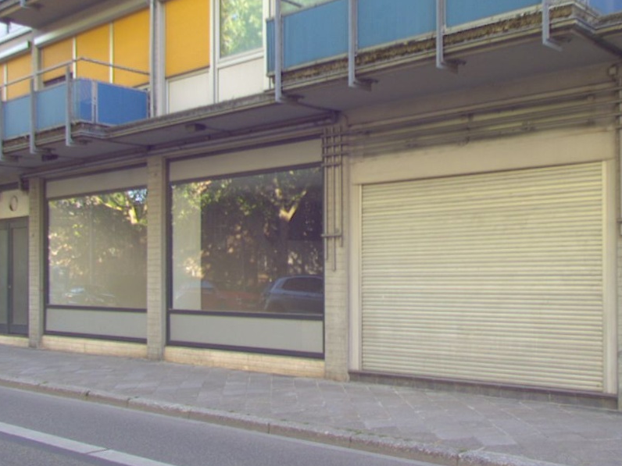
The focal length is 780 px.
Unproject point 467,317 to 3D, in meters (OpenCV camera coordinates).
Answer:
(1.87, 0.98, 9.28)

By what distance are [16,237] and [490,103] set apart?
11.3m

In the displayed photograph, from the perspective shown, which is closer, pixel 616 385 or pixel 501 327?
pixel 616 385

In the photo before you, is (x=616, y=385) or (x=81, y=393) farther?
(x=81, y=393)

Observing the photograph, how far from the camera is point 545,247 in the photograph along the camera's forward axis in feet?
28.5

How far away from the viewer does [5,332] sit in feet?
54.5

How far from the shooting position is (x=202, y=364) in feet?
40.5

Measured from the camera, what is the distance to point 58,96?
12827mm

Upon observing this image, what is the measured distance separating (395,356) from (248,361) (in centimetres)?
265

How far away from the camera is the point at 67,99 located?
12438 millimetres

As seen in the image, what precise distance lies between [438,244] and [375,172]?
135 cm

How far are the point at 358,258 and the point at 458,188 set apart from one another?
5.62ft

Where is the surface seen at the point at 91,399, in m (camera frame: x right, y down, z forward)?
(-2.90, 2.13, 10.18)

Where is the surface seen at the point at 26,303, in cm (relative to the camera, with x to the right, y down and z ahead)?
(-588, 142, 1608)

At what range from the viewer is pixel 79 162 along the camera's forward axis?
14.8 m

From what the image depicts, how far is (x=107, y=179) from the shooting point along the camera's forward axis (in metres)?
14.3

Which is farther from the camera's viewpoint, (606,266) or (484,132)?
(484,132)

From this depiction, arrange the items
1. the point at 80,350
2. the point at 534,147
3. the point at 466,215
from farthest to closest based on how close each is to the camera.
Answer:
1. the point at 80,350
2. the point at 466,215
3. the point at 534,147

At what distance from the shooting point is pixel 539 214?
875 cm

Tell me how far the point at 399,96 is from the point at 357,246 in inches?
79.2

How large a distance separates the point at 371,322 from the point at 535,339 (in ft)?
7.63

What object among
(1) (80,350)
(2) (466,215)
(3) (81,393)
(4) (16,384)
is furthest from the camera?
(1) (80,350)

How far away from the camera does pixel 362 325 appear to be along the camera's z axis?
33.9ft
